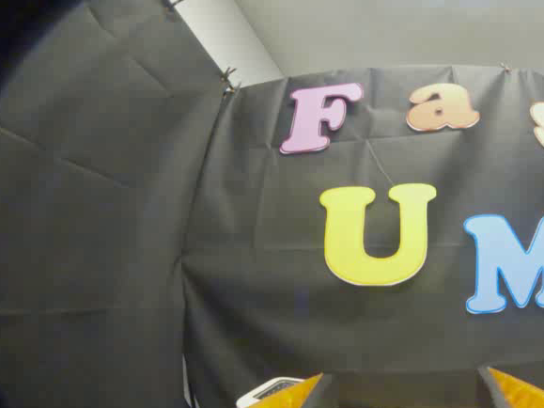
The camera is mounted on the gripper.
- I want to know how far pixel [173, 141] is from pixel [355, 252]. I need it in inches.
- 32.3 inches
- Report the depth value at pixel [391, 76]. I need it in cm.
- 104.5 centimeters
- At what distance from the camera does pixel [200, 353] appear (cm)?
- 98.6 centimeters
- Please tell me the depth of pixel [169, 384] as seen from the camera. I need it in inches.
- 33.0 inches
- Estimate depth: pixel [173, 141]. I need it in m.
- 1.110 meters
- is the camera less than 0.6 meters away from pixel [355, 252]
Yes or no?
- no
